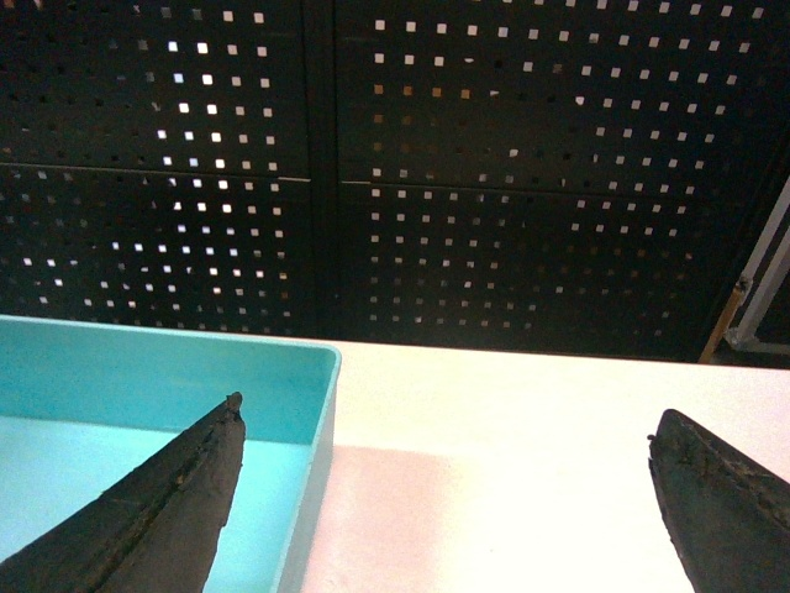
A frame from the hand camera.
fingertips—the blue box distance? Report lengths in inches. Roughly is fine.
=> 17 inches
